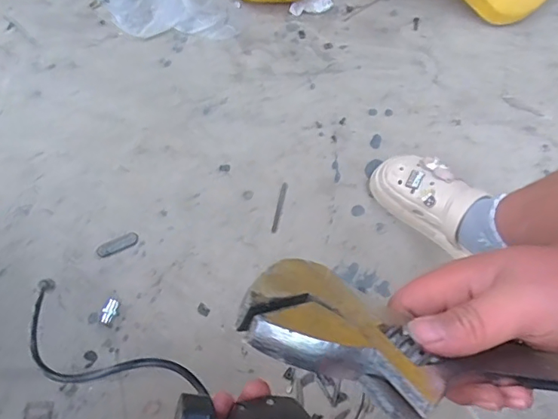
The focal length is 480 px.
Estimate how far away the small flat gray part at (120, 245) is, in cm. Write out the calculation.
Edge pixels: (96, 254), (138, 236)
Physical size: about 7.8 cm
Size in the image = sqrt((138 - 96)^2 + (254 - 236)^2) = 46 px
Depth = focal length * physical size / size in the image = 480 * 7.8 / 46 = 81.4 cm
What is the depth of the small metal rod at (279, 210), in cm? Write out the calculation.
Edge pixels: (285, 182), (273, 233)
Physical size: about 9.2 cm
Size in the image = sqrt((285 - 273)^2 + (233 - 182)^2) = 52 px
Depth = focal length * physical size / size in the image = 480 * 9.2 / 52 = 84.9 cm
